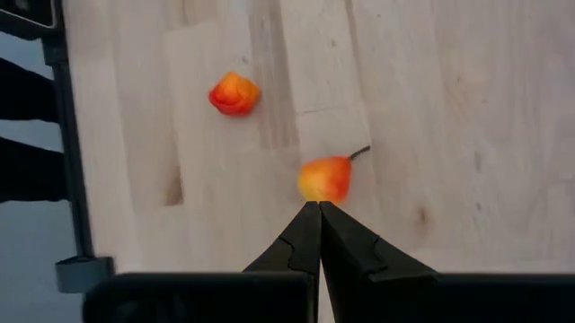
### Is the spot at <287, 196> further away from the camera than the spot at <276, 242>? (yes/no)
Yes

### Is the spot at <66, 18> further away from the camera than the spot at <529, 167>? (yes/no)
Yes

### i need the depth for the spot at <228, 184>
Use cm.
21.9 cm

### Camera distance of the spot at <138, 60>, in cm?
22.7 cm

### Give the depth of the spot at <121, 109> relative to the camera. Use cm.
23.4 cm

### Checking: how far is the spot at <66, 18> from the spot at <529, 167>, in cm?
35.9 cm

